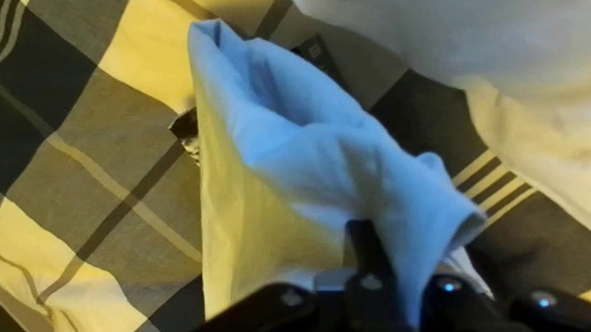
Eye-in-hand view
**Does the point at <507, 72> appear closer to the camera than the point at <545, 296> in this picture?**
No.

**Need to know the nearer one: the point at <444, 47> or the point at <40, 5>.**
The point at <444, 47>.

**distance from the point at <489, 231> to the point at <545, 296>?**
21.3 centimetres.

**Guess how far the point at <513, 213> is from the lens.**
31.6 centimetres.

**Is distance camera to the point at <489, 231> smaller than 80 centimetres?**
Yes.

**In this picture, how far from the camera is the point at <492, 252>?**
33.0 centimetres.

